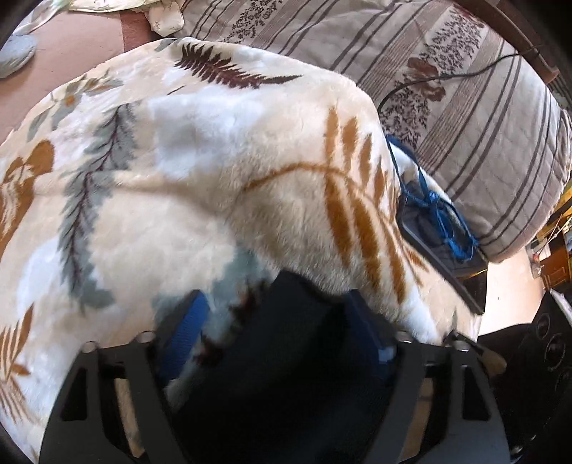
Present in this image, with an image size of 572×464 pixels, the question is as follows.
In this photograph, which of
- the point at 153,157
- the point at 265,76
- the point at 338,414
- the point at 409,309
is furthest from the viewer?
the point at 265,76

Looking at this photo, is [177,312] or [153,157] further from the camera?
[153,157]

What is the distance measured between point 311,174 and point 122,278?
0.397 ft

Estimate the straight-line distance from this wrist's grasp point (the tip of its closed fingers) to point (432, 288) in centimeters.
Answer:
13.3

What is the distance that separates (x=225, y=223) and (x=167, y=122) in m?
0.078

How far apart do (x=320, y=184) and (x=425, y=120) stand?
188 mm

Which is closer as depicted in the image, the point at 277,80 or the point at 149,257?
the point at 149,257

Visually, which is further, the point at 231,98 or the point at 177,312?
the point at 231,98

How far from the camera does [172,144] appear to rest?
0.399 ft

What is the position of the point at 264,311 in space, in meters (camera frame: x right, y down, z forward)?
(-0.006, 0.041, 0.113)

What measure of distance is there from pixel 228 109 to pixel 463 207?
9.97 inches

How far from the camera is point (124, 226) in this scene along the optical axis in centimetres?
11.9

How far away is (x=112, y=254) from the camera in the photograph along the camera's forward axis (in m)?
0.110

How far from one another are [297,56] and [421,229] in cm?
25.2

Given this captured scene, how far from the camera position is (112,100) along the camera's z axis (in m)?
0.164

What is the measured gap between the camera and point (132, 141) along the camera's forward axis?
13.0cm

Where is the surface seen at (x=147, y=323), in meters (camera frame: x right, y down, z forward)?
(-0.070, 0.049, 0.100)

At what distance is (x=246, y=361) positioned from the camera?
98mm

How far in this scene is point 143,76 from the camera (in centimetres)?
19.5

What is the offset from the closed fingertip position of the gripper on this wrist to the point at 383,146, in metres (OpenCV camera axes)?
(0.084, -0.102, 0.016)

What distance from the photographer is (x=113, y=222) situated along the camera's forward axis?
0.388 ft

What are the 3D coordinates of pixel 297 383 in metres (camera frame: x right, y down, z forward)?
(0.012, 0.077, 0.093)

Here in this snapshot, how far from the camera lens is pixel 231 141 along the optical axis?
103 mm

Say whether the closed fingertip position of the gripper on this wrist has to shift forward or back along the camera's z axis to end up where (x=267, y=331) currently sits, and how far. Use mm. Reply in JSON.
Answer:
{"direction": "back", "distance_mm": 25}

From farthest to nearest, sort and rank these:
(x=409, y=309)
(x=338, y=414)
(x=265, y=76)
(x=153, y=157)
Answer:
(x=265, y=76), (x=153, y=157), (x=409, y=309), (x=338, y=414)

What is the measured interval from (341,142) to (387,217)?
0.172 ft

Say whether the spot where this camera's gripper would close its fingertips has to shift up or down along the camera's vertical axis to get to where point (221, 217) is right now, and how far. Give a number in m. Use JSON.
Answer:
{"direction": "up", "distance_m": 0.045}
